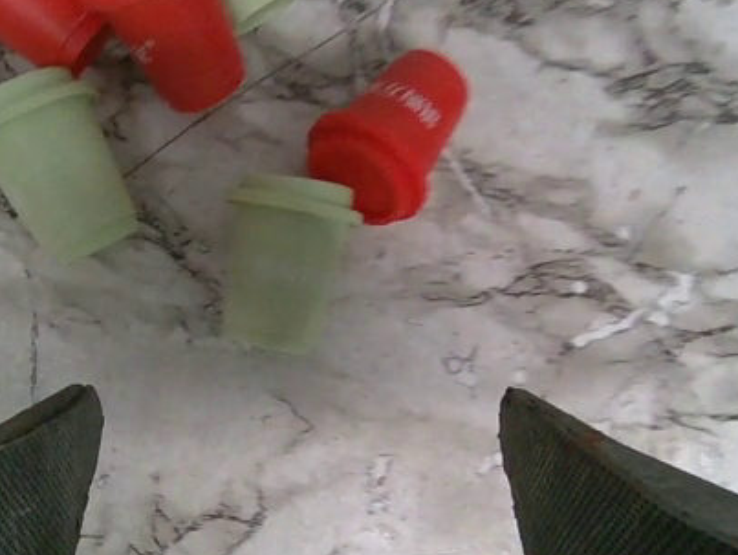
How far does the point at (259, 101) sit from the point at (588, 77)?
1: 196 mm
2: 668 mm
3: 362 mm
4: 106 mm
4
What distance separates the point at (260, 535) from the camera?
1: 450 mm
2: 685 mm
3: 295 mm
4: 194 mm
4
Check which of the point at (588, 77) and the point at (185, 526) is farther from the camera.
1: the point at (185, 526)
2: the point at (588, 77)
2
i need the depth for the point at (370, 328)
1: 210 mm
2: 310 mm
1
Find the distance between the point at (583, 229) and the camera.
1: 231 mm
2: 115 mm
1
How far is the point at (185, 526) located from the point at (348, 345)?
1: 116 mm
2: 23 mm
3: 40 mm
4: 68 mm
4
